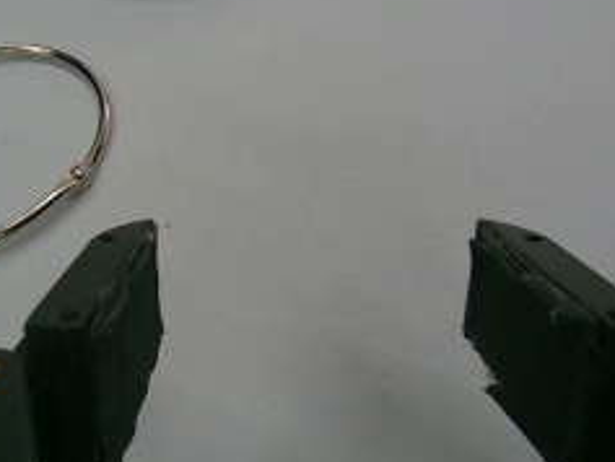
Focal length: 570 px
Input: I want to know how far pixel (167, 27) is from the camera. A rough figure will do. Tell me briefly.
Output: Looks like 20 centimetres.
Input: Which is closer to where the photo was taken from, pixel (577, 458) or pixel (112, 112)? Tell me briefly.
Output: Pixel (577, 458).
Input: What's the camera's distance to pixel (203, 458)? A rough figure will do. Tell me briefly.
Output: About 12 centimetres.
Input: pixel (79, 310) further from lens than pixel (564, 242)
Answer yes or no.
Output: no
Input: What's the range from the camera to pixel (577, 120)? A rough figure will do. Tell me briefly.
Output: 18 centimetres.
Input: What's the 3D distance pixel (577, 458) to pixel (577, 120)? A rough figure will do. Tell me briefly.
Output: The distance is about 13 centimetres.
Input: I'd like to know the distance between pixel (112, 112) and pixel (203, 458). A rough figure will do. Tell me briefly.
Output: Roughly 11 centimetres in a straight line.
